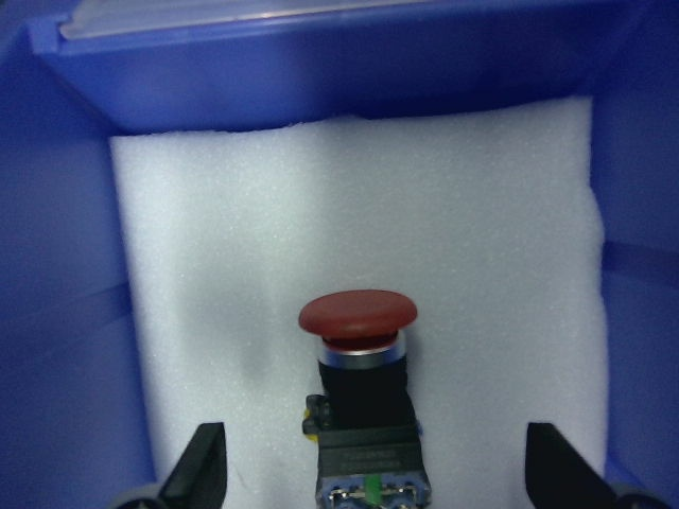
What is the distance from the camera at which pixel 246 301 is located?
7.16 inches

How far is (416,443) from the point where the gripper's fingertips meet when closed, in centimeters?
1.2

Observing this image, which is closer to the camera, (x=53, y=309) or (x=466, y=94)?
(x=53, y=309)

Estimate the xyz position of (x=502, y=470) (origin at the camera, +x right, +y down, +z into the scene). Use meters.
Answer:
(0.061, 0.082, 0.187)

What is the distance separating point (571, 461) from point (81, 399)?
0.138 meters

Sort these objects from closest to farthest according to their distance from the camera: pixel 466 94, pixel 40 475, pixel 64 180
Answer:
pixel 40 475 → pixel 64 180 → pixel 466 94

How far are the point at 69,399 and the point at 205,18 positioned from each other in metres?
0.116

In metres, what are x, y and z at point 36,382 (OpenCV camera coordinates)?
(-0.081, 0.034, 0.131)

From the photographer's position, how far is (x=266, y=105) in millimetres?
169

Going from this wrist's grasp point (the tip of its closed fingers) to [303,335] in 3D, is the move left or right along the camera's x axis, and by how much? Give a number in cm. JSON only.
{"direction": "left", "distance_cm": 2.7}

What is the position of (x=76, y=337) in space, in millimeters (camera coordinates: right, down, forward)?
(-81, 25, 150)

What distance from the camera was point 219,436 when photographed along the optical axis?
13.8 cm

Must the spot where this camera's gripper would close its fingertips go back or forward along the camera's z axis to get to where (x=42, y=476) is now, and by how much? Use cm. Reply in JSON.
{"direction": "back", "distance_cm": 3.1}

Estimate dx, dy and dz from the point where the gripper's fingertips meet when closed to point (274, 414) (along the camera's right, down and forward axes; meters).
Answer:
(-0.038, 0.002, 0.026)

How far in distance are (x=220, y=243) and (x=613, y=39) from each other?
0.145m

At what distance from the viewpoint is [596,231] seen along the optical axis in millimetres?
175

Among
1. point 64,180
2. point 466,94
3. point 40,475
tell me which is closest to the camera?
point 40,475

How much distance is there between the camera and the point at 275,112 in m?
0.173

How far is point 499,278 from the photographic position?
0.180 m

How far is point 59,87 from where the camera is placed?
0.488ft

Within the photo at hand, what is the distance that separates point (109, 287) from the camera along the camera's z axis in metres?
0.170

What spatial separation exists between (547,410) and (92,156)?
186 millimetres

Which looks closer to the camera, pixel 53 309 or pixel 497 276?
pixel 53 309

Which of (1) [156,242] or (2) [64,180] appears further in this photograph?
(1) [156,242]

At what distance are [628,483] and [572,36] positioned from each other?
0.480 ft

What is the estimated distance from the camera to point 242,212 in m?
0.179

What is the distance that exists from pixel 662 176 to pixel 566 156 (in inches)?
1.44
